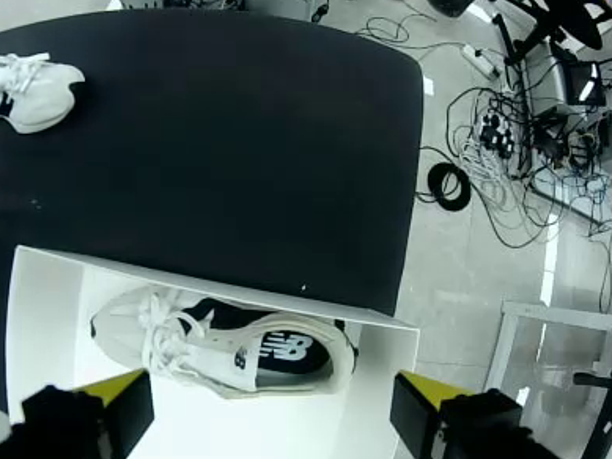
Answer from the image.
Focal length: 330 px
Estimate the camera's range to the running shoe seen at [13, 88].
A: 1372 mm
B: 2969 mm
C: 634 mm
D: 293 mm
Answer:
D
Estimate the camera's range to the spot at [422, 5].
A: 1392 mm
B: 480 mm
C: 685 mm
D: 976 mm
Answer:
A
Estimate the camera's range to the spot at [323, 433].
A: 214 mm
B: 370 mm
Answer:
B
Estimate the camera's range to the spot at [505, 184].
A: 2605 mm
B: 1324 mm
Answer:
B
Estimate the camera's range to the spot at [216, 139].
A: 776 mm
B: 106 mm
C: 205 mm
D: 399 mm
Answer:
D
